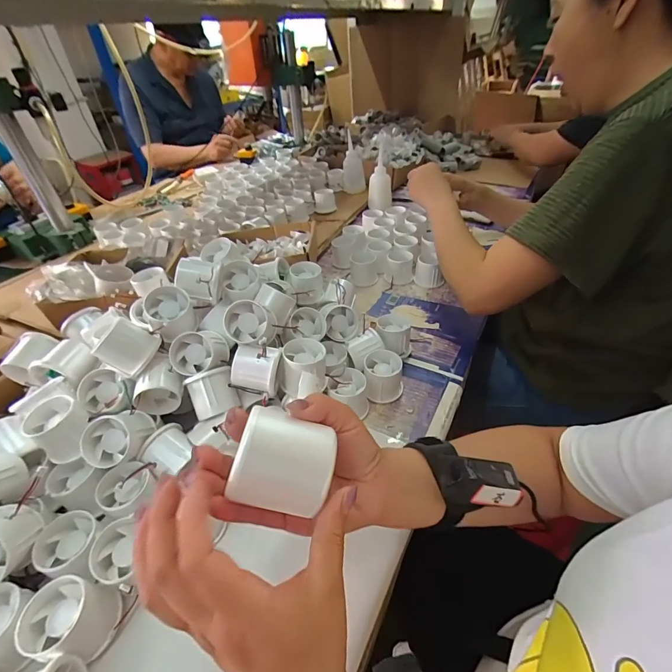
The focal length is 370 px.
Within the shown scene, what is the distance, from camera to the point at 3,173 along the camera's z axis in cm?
93.4

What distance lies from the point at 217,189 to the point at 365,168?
44.4cm

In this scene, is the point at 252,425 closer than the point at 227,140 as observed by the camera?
Yes

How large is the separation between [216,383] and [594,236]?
49.8 cm

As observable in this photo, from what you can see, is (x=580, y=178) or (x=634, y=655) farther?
(x=580, y=178)

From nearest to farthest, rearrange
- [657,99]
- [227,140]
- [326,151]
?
[657,99] → [326,151] → [227,140]

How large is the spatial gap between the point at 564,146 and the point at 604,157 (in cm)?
81.9

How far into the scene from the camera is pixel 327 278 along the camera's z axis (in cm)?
75.6

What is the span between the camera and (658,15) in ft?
1.543

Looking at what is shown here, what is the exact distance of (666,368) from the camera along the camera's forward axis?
1.881ft

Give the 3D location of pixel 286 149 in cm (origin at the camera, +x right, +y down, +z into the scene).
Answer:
(-19.0, -71.7, 140.0)

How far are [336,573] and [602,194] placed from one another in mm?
496

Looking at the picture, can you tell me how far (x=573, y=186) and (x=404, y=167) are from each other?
67.4 cm

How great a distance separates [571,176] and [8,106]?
1027 millimetres

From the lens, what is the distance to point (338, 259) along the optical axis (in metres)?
0.773

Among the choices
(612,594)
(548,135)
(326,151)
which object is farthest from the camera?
(326,151)

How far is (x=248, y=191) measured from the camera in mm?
1045

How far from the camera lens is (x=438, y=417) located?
47.3cm

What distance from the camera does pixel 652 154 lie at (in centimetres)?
41.8

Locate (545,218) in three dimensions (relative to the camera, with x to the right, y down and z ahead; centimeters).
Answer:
(27.4, -15.4, 47.6)

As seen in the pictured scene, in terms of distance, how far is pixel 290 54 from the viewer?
1.260m

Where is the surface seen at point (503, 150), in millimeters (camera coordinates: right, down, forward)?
(620, -686, 1347)

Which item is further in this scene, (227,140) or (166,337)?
(227,140)
